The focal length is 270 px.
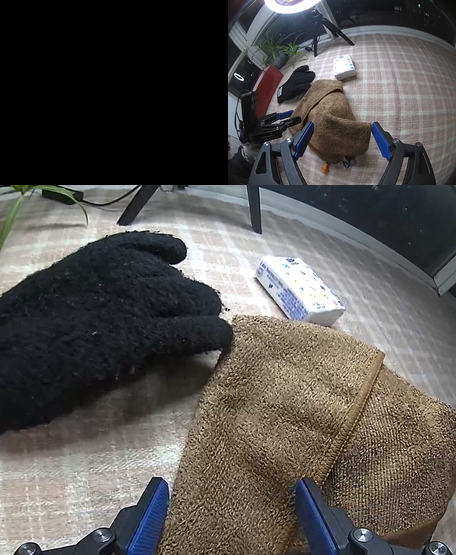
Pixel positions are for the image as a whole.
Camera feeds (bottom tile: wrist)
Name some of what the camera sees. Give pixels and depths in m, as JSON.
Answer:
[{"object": "brown fleece towel", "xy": [282, 437], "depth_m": 0.132}, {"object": "black fuzzy glove", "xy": [71, 341], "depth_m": 0.108}, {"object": "white tissue pack", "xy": [300, 290], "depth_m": 0.211}]

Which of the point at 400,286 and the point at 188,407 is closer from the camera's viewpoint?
the point at 188,407

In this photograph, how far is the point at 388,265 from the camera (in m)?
0.515

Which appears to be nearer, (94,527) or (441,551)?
(441,551)

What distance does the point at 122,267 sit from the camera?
12.8cm

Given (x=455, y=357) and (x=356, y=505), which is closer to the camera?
(x=356, y=505)

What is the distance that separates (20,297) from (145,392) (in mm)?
98

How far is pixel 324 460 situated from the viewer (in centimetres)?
12.4

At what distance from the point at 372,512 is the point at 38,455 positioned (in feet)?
0.574

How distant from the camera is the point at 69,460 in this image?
109mm

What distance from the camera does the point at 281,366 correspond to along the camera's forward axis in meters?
0.157

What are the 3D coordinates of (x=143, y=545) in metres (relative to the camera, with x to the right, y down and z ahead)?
(-0.029, 0.058, 0.073)

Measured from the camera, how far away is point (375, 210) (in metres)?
0.458

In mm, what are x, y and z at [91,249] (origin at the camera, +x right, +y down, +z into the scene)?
(-77, -73, 130)

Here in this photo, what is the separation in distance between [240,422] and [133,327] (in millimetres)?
72

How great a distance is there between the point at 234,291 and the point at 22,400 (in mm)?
178

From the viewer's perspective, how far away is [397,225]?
49.9cm

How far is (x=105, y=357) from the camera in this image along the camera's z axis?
109mm
